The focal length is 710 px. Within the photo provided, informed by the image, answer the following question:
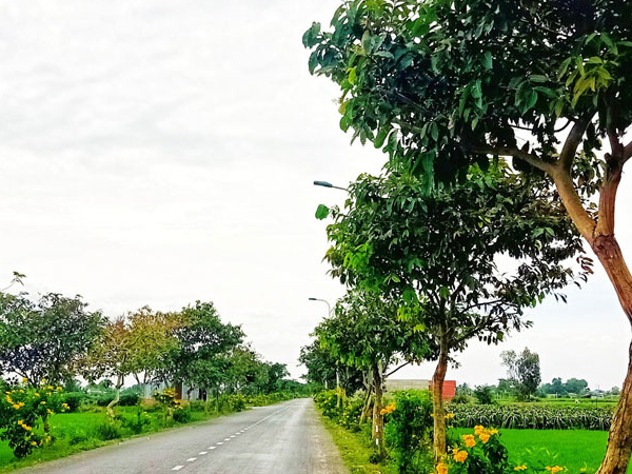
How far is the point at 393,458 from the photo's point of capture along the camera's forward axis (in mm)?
18355

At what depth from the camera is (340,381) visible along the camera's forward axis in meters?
53.2

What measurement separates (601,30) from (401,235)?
16.8ft

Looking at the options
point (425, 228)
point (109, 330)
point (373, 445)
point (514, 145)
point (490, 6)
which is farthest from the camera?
point (109, 330)

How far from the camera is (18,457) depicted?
18.4 m

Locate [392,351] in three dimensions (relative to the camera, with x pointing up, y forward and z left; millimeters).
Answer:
(-3456, 21303, -2285)

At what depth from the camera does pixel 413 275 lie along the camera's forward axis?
1062 cm

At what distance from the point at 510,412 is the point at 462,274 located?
4143 centimetres

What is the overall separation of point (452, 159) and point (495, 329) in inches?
334

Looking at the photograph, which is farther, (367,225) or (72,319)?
(72,319)

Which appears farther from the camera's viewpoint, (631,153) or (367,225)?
(367,225)

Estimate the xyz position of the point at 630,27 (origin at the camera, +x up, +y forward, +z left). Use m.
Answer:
(1.46, 5.14, -2.20)

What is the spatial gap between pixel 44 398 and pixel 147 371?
22.4 meters

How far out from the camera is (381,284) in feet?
34.1

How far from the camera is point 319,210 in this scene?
29.7 ft

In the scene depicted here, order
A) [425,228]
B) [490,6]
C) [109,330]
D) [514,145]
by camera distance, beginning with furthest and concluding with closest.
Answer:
[109,330]
[425,228]
[514,145]
[490,6]

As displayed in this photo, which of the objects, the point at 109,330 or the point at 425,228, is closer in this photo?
the point at 425,228

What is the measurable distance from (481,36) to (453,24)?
300 millimetres

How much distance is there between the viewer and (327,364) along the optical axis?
50.8 metres

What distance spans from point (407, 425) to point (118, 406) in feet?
180

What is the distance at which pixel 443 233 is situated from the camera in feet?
35.3

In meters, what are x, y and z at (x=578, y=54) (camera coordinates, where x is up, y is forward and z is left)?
(1.10, 4.44, -1.59)

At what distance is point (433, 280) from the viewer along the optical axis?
11.2 meters
